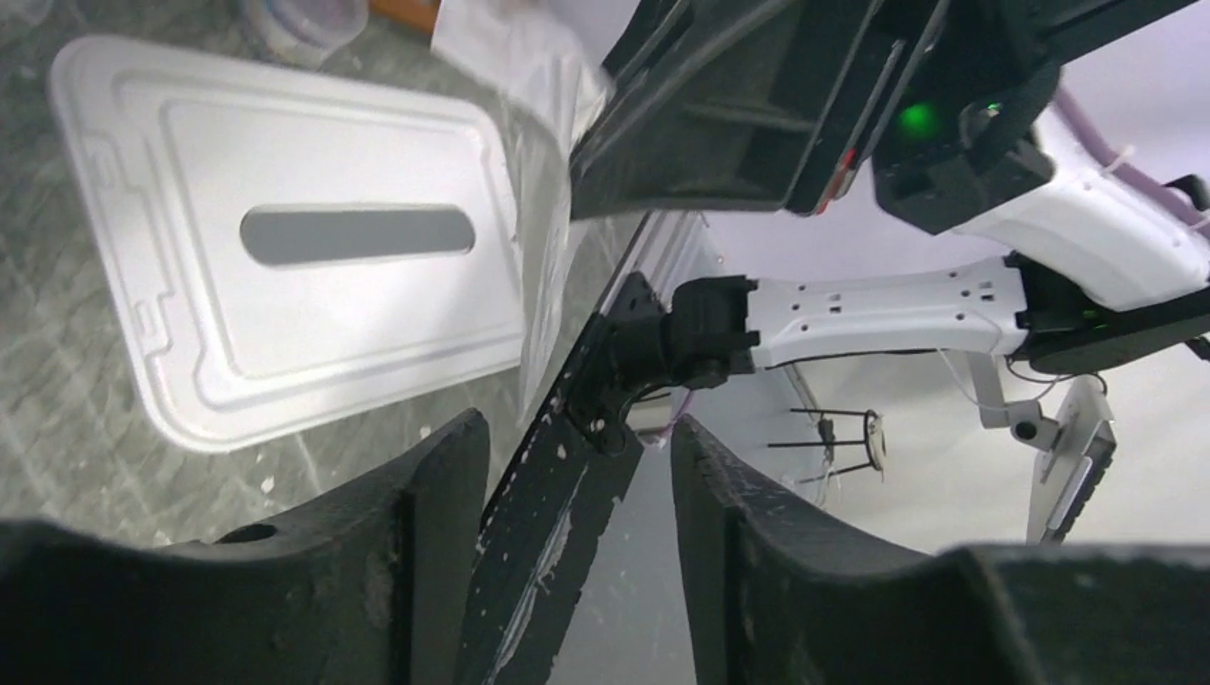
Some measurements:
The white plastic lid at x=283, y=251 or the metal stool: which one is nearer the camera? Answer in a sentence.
Between the metal stool and the white plastic lid at x=283, y=251, the nearer to the camera turns out to be the white plastic lid.
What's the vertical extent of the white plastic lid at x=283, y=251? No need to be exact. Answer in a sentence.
The white plastic lid at x=283, y=251 rises 15 millimetres from the work surface.
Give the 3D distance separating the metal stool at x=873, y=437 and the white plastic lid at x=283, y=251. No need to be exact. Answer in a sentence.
Measured in 3D, the distance from the metal stool at x=873, y=437 to the white plastic lid at x=283, y=251 is 720 millimetres.
